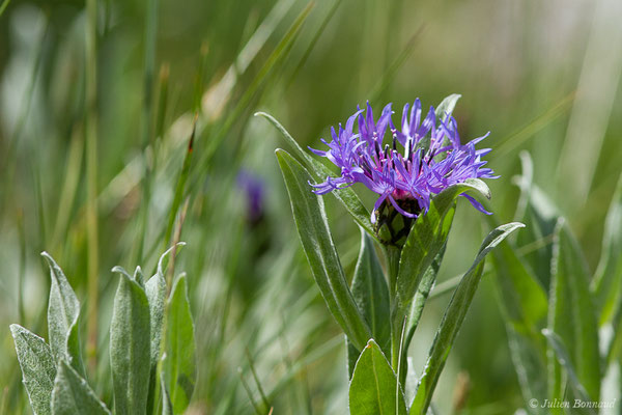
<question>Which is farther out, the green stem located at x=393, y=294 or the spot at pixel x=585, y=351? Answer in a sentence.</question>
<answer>The spot at pixel x=585, y=351 is the farther one.</answer>
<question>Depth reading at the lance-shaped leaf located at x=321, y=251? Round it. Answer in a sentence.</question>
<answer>I'd estimate 29 cm.</answer>
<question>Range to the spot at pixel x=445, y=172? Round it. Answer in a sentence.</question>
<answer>It's 28 cm away.</answer>
